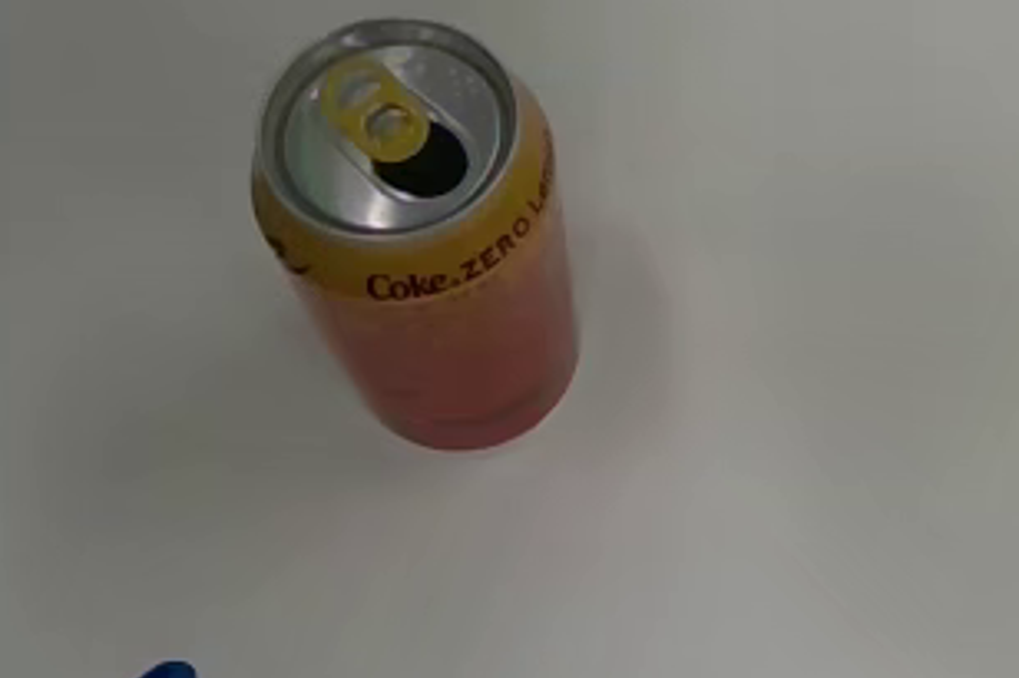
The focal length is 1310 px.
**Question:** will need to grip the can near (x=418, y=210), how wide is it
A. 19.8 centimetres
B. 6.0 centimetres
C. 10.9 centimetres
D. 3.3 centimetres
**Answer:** B.

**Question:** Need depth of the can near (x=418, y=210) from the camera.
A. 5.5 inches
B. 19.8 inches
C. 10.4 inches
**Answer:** C.

